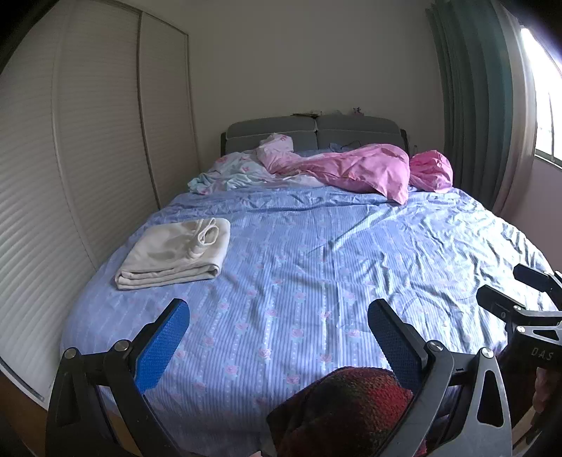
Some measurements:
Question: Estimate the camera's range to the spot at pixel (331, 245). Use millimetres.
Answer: 555 mm

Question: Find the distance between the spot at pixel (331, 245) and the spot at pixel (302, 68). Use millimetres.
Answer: 2141 mm

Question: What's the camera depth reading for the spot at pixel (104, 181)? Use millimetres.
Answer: 1020 mm

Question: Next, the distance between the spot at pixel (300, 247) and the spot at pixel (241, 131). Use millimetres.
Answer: 1803 mm

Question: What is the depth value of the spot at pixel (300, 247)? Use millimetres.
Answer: 566 mm

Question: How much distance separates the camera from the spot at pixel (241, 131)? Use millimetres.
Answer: 1942 mm

